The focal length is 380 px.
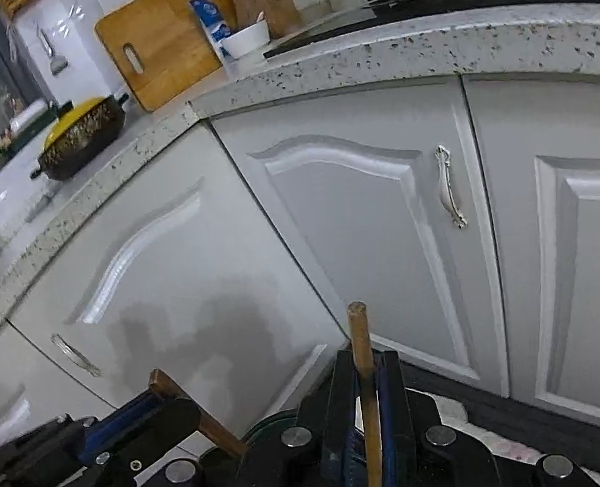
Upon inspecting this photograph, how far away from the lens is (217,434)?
0.546ft

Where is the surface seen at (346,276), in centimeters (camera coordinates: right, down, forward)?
(9.0, 6.5, 72.4)

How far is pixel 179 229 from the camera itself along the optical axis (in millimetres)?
627

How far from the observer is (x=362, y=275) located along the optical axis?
2.213ft

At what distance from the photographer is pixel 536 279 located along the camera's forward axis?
38.5cm

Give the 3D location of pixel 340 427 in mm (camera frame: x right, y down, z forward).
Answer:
(9, 45, 83)

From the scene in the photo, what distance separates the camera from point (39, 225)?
1.684 feet

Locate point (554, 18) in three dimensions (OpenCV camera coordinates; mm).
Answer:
(164, -161, 177)

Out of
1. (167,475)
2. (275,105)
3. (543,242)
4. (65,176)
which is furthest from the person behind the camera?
(65,176)

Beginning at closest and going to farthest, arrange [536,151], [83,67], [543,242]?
[536,151], [543,242], [83,67]

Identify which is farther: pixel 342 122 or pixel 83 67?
pixel 83 67

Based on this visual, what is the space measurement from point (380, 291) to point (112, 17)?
2.830 feet

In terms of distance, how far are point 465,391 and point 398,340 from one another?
19.3cm

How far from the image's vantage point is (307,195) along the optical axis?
59.3 centimetres

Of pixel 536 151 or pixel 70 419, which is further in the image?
pixel 536 151

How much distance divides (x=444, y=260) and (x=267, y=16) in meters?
0.68

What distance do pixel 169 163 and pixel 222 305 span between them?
0.29 m

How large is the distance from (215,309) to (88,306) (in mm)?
251

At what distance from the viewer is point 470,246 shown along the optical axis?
1.400 ft

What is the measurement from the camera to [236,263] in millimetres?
721

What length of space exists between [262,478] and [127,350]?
24.03 inches

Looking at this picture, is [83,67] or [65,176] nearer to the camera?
[65,176]

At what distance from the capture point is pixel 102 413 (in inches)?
21.94
